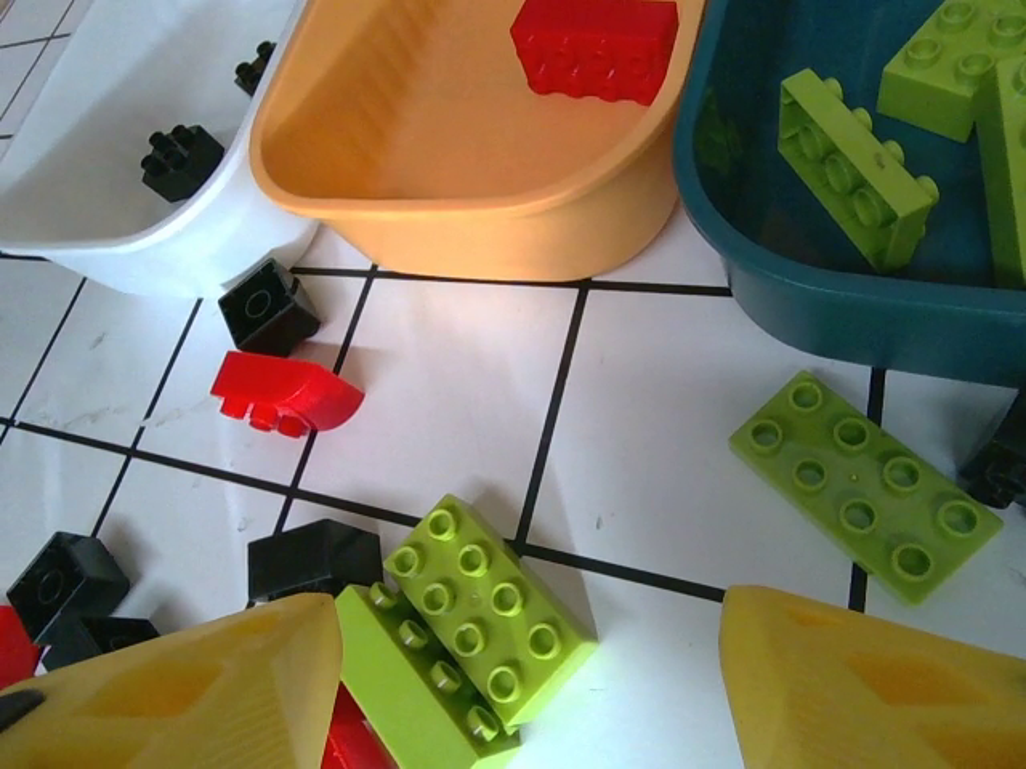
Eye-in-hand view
closest to lens, the small black cube at [323, 556] or the small green brick at [903, 521] - The small green brick
depth at the lime-green brick at [856, 175] - 19 cm
width (the small green brick at [903, 521]) - 3 cm
physical length of the lime-green brick at [856, 175] - 7 cm
